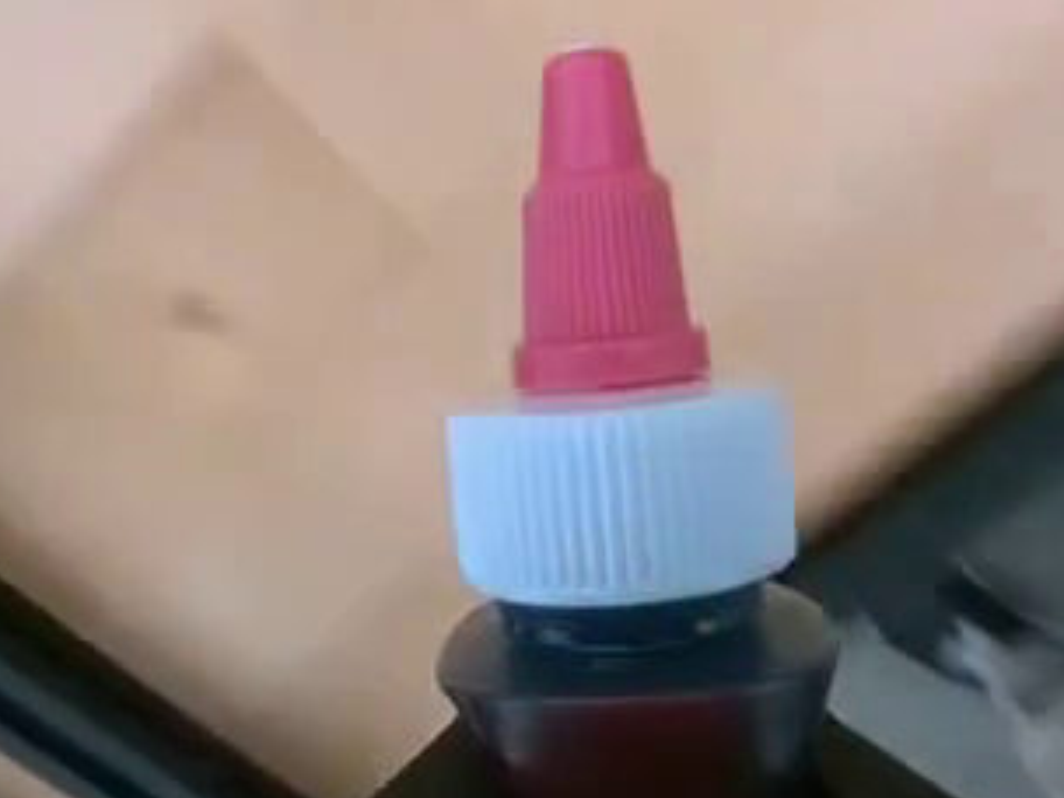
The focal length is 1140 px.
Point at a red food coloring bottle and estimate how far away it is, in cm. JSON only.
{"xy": [638, 666], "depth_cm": 7.7}
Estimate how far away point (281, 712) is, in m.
0.246
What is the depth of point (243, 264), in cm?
19.8
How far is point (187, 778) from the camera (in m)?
0.239
